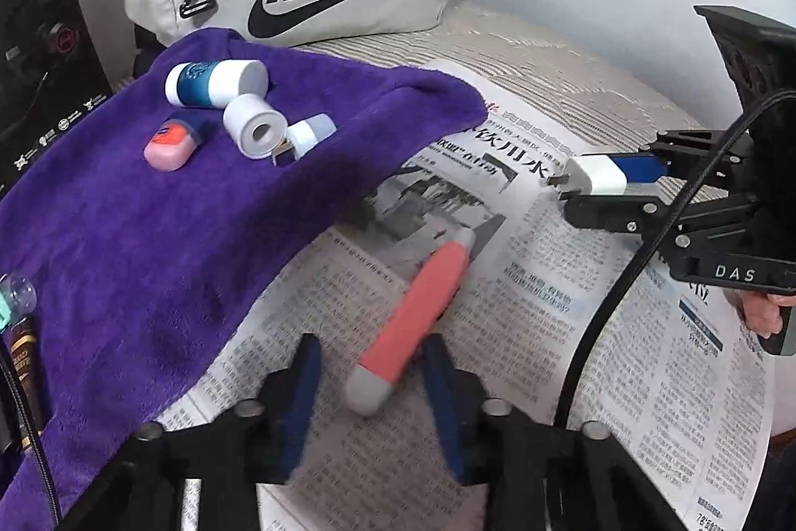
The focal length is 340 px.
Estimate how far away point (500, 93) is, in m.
0.218
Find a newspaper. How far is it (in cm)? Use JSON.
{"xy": [524, 343], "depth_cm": 12.4}
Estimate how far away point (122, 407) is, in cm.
9.0
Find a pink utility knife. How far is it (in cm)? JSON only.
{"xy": [414, 322], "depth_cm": 12.1}
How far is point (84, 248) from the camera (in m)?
0.149
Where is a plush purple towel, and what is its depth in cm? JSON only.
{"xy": [166, 249], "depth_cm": 14.7}
